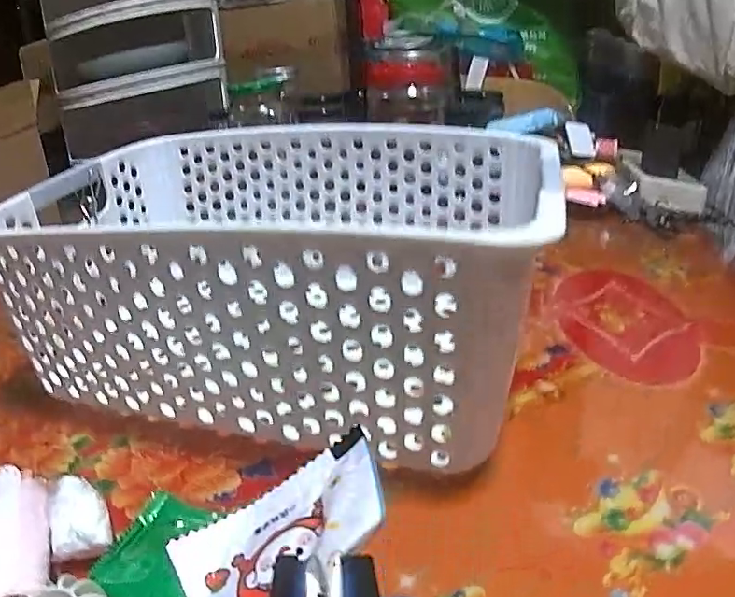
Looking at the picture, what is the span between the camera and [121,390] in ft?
0.914

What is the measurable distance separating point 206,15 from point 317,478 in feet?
2.360

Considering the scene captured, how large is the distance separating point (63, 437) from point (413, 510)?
0.669 ft

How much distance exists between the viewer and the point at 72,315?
25.3 centimetres

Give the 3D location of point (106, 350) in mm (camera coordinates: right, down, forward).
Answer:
(-127, 22, 260)

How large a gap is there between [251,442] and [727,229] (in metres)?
0.620

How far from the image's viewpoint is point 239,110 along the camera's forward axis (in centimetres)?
58.5

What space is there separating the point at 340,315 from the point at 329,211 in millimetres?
217

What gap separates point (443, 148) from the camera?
0.371m

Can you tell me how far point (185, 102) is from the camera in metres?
0.698

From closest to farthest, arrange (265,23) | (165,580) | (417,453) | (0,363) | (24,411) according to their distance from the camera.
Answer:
(165,580) < (417,453) < (24,411) < (0,363) < (265,23)

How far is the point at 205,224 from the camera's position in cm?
20.6

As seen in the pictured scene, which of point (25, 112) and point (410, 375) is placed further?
point (25, 112)

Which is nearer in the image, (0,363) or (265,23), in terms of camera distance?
(0,363)

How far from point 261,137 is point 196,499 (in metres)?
0.263

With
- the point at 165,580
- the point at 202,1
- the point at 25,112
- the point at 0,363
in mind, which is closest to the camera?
the point at 165,580

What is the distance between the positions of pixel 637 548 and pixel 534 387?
0.122 meters

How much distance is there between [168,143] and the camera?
1.381 ft

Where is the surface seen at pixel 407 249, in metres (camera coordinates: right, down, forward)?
(0.013, -0.016, 0.190)

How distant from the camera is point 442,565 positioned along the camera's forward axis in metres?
0.212

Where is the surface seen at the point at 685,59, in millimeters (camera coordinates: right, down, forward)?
(467, -378, 709)

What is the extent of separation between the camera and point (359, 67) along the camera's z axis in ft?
3.658

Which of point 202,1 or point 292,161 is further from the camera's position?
point 202,1
